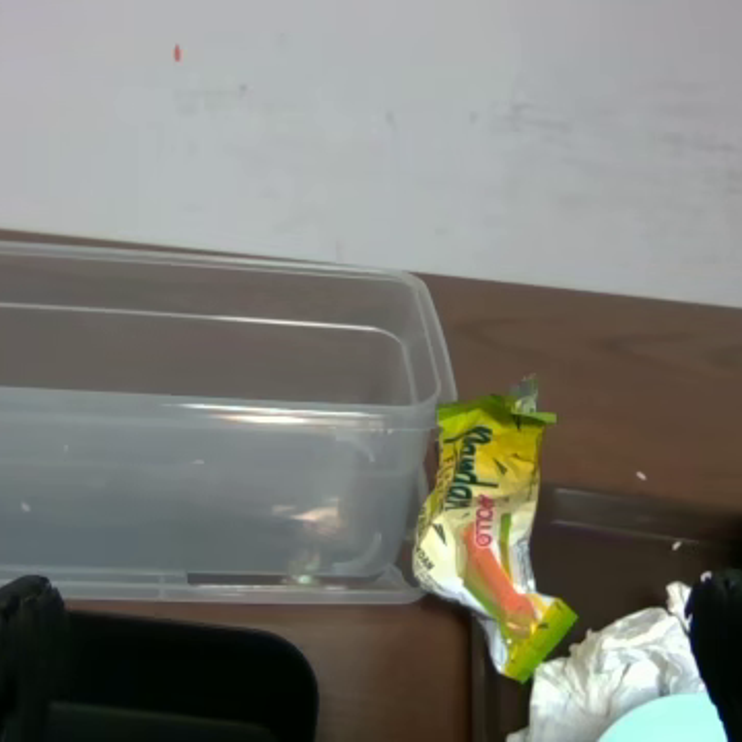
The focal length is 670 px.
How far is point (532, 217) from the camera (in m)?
0.585
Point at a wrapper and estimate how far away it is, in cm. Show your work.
Pixel: (487, 526)
Edges: (474, 400), (503, 675)
Apparent size = √((503 − 474)² + (675 − 400)²) = 277 px
Real size ≈ 10.7 cm
Distance from the camera = focal length × real size ÷ apparent size = 670 × 10.7 ÷ 277 = 25.9 cm
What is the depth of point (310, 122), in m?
0.558
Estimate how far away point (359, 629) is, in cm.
28.3
